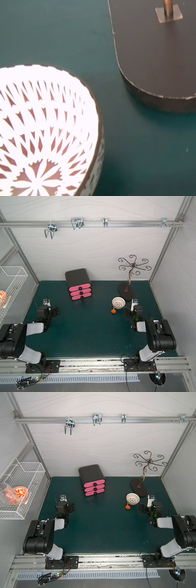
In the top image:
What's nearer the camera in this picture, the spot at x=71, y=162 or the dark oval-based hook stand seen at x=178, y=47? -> The nearer one is the spot at x=71, y=162.
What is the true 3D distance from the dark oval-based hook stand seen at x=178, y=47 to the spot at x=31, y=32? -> 0.186 m
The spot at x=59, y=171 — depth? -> The depth is 0.176 m.
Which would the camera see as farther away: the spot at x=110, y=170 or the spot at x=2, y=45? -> The spot at x=2, y=45, it's more distant.
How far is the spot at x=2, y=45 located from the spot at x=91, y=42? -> It's about 0.105 m.
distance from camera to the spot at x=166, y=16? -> Estimated at 0.257 m.
